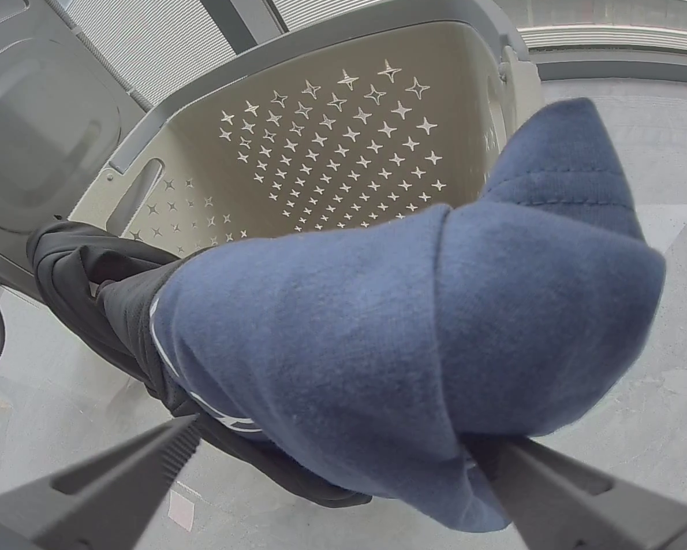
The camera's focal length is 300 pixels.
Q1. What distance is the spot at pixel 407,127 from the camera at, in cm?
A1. 27 centimeters

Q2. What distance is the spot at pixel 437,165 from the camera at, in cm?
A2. 30 centimeters

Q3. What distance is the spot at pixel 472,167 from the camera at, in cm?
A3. 26 centimeters

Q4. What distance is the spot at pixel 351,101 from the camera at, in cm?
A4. 26 centimeters

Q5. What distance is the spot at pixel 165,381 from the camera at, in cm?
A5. 13 centimeters

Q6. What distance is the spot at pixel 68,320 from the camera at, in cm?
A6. 19 centimeters

